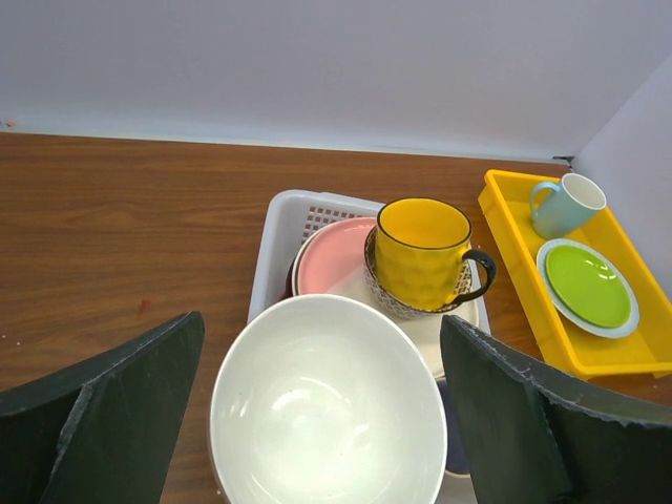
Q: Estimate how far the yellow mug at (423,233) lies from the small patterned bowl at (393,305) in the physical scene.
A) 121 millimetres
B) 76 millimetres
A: B) 76 millimetres
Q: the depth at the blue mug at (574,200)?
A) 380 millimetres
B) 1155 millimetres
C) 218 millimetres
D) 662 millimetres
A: D) 662 millimetres
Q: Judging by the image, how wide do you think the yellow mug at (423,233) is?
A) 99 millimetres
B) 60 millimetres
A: A) 99 millimetres
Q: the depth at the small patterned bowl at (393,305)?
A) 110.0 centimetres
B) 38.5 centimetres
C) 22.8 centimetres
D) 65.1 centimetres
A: B) 38.5 centimetres
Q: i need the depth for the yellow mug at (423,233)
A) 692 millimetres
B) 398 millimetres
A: B) 398 millimetres
